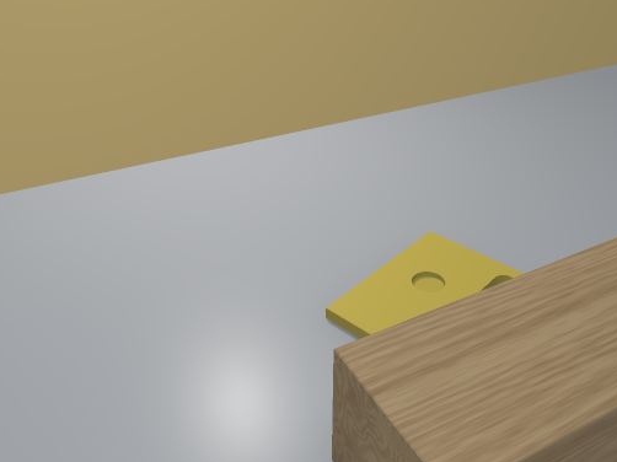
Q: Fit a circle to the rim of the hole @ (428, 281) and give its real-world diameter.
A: approximately 27 mm
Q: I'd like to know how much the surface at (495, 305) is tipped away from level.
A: approximately 0 degrees
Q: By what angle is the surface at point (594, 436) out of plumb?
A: approximately 0 degrees
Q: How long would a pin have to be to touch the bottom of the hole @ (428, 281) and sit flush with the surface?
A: approximately 4 mm
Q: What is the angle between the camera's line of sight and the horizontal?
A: approximately 34 degrees
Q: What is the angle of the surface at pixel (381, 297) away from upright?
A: approximately 90 degrees
